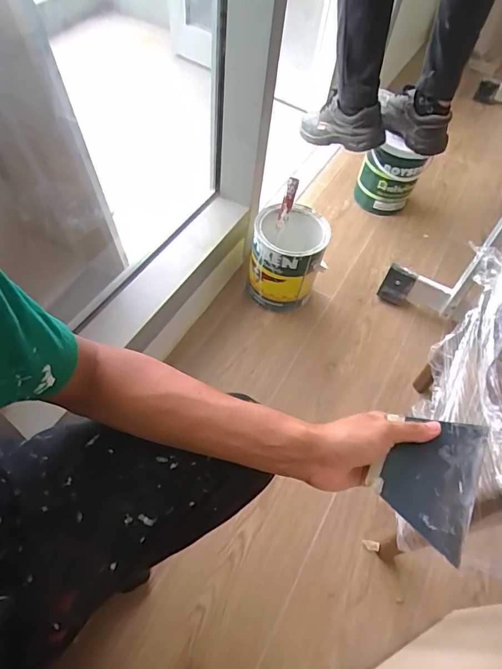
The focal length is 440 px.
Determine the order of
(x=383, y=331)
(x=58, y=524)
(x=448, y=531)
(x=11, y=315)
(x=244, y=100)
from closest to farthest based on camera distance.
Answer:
1. (x=11, y=315)
2. (x=448, y=531)
3. (x=58, y=524)
4. (x=244, y=100)
5. (x=383, y=331)

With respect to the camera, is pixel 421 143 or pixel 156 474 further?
pixel 421 143

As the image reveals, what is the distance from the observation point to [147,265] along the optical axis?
0.927 metres

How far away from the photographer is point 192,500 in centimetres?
46.2

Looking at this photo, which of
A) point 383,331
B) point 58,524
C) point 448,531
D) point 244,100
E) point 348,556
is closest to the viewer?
point 448,531

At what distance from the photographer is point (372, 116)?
1.081 m

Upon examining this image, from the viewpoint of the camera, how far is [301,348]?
1030 mm

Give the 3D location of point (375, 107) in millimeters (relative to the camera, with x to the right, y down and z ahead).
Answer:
(302, -551, 1066)

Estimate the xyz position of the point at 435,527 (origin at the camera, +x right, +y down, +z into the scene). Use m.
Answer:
(0.171, 0.179, 0.406)

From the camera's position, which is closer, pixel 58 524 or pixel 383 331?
pixel 58 524

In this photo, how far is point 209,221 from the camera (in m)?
0.983

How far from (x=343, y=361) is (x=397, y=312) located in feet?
0.729

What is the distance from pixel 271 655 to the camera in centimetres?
69.8

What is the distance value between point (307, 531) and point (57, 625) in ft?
1.624

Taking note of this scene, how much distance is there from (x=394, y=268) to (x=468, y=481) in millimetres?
740

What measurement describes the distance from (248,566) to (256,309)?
566 mm

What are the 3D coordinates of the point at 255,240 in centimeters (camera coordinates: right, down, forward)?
(0.9, -20.4, 94.9)

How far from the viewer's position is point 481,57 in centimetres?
210.6

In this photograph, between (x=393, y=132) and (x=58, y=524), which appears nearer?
(x=58, y=524)

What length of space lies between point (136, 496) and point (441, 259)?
1.079 metres

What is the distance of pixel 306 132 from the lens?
1242mm

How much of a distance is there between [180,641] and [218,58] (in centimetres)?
100.8

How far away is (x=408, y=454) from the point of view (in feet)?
1.446
